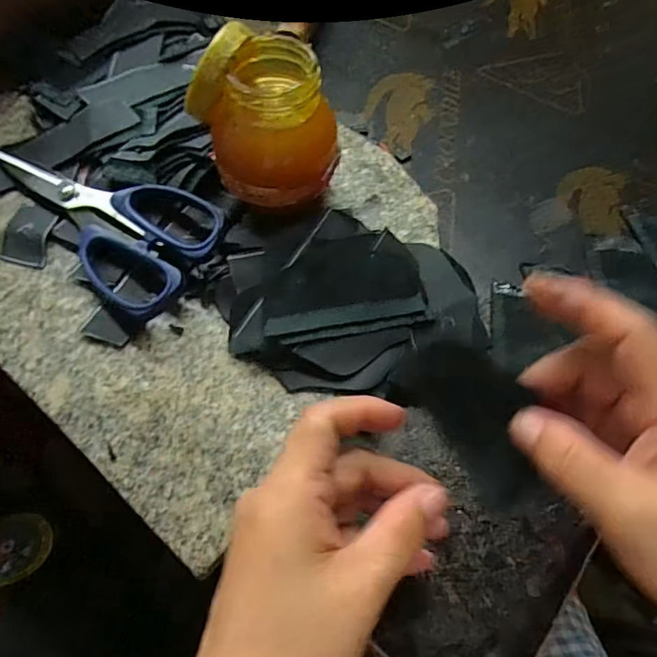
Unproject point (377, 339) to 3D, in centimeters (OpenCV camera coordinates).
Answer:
(2.8, 0.6, 29.0)

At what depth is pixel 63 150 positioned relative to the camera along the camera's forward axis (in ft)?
1.131

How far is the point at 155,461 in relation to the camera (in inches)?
10.37

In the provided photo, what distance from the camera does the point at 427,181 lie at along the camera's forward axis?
1.240 feet

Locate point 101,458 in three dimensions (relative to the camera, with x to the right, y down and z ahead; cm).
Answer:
(-11.7, 6.7, 26.3)

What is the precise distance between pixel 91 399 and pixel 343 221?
173 millimetres

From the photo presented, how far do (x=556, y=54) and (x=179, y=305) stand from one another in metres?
0.389

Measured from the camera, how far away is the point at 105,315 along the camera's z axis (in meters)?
0.296

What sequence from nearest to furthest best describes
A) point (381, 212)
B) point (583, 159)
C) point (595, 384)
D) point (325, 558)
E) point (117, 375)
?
point (325, 558) → point (595, 384) → point (117, 375) → point (381, 212) → point (583, 159)

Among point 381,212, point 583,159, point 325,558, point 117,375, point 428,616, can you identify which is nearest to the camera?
point 325,558

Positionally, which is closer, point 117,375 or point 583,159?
point 117,375

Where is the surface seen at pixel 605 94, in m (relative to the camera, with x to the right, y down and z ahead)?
(0.228, -0.193, 0.420)

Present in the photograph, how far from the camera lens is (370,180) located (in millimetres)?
351

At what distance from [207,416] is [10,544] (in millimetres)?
324

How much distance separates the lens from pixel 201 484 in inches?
10.19

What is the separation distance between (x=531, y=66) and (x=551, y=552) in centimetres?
38.7

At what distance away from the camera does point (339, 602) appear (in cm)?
17.8

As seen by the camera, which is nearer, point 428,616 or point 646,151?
point 428,616

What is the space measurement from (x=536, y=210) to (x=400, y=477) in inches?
9.37

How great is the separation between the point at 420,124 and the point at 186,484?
0.316m

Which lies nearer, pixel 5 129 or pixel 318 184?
pixel 318 184

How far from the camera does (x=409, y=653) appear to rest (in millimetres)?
243

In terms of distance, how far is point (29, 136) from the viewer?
1.185 ft
